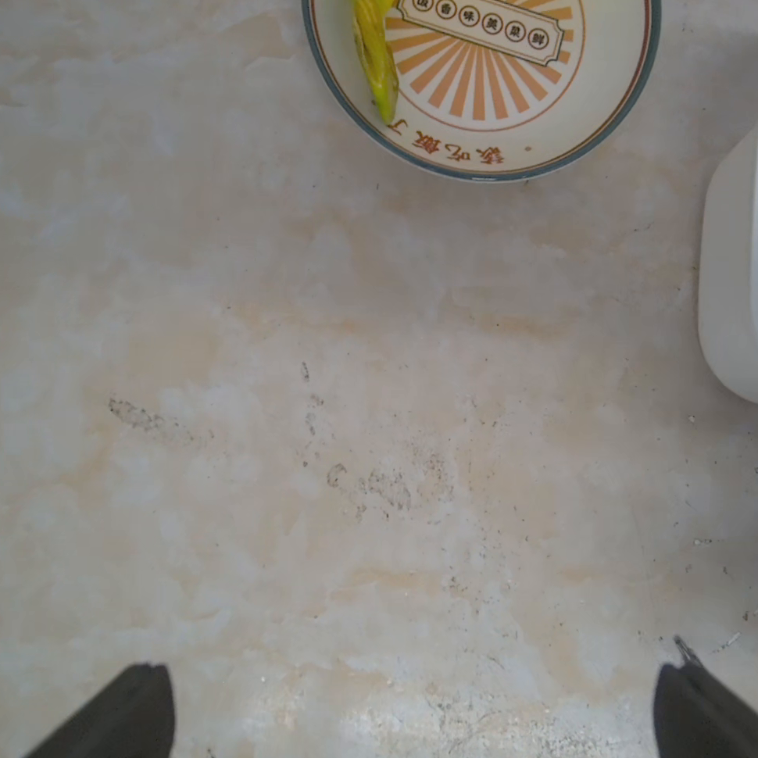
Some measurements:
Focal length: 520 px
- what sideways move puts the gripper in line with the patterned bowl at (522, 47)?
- 0.078 meters right
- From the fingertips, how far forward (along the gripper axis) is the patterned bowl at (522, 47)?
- 0.288 meters
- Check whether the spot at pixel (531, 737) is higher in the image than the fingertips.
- no
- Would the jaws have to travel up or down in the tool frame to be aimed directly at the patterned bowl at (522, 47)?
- up
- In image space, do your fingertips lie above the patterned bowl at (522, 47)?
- no
